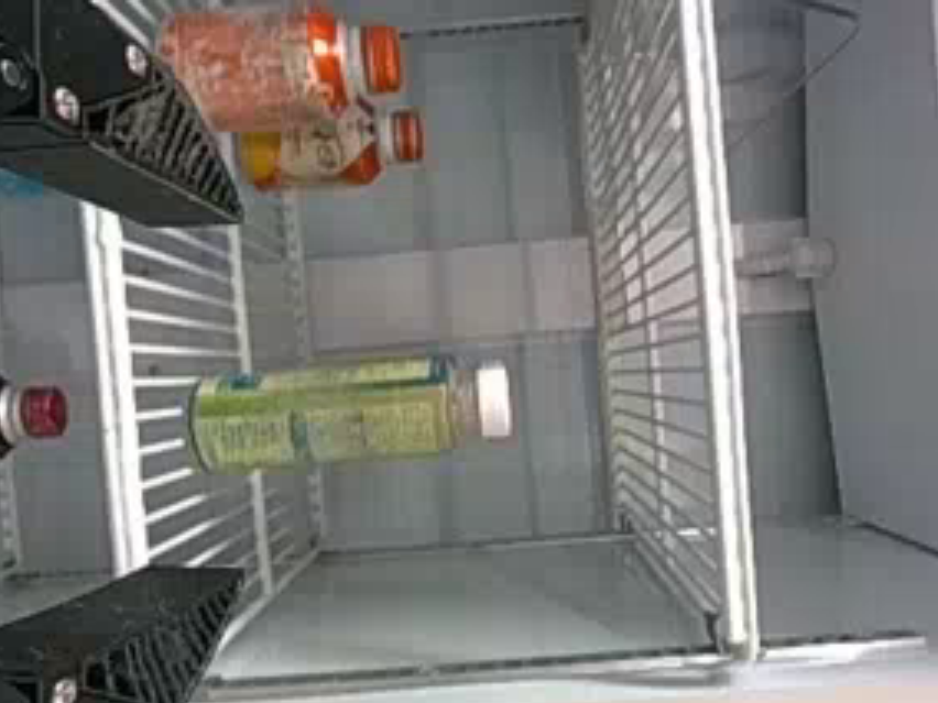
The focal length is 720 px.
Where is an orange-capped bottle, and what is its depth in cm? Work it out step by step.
Position in the image: (322, 156)
Opposite edges: (241, 152), (422, 139)
Span in the image = sqrt((422 - 241)^2 + (152 - 139)^2) = 181 px
Actual span ≈ 13.0 cm
Distance from the camera = focal length * actual span / span in the image = 720 * 13.0 / 181 = 51.7 cm
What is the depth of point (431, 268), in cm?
65.9
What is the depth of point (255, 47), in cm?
38.5
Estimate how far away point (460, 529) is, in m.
0.68
